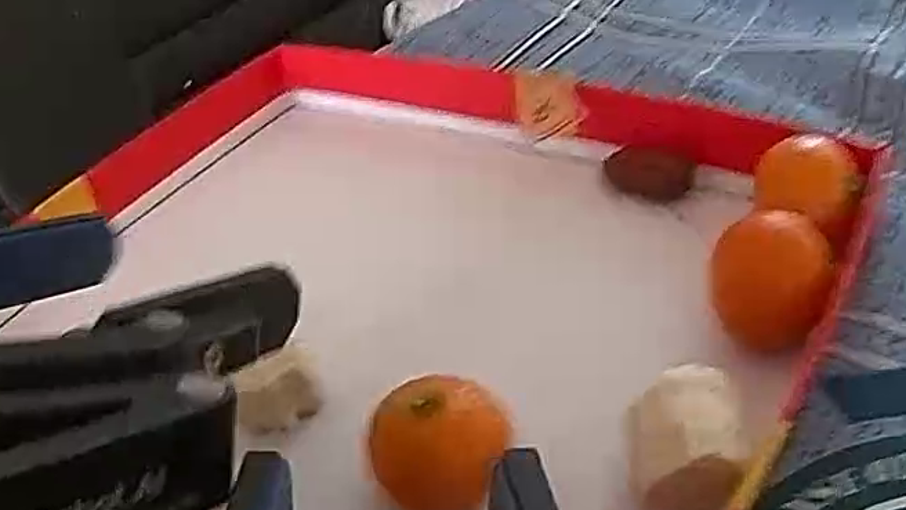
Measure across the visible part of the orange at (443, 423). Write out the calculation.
Actual size ≈ 3.1 cm
Opposite edges: (404, 507), (465, 378)
Apparent size = √((465 - 404)² + (507 - 378)²) = 143 px
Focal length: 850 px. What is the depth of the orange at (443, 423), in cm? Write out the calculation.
Depth = focal length × actual size / apparent size = 850 × 3.1 / 143 = 18.4 cm
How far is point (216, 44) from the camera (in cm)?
100.1
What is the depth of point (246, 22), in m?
1.018
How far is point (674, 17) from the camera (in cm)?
37.2
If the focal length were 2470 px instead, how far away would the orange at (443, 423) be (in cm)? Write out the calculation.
Depth = focal length × actual size / apparent size = 2470 × 3.1 / 143 = 53.5 cm
